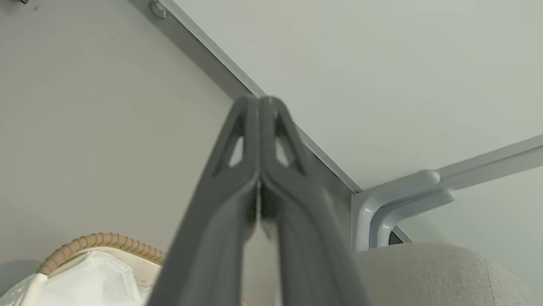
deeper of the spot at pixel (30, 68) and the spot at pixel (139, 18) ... The spot at pixel (139, 18)
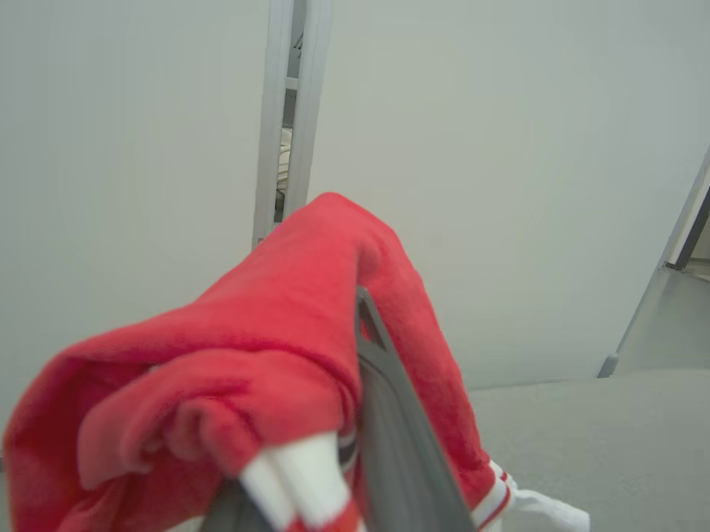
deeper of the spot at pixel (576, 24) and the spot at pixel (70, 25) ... The spot at pixel (576, 24)
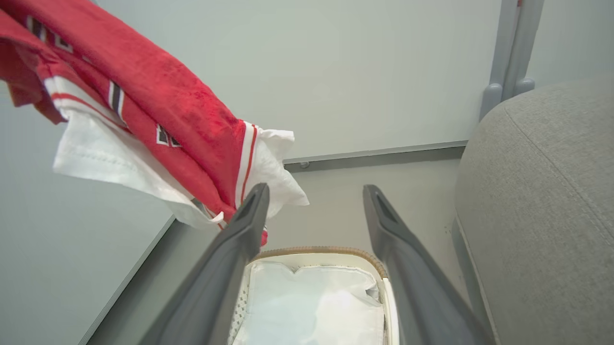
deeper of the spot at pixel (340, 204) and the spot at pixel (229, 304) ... The spot at pixel (340, 204)
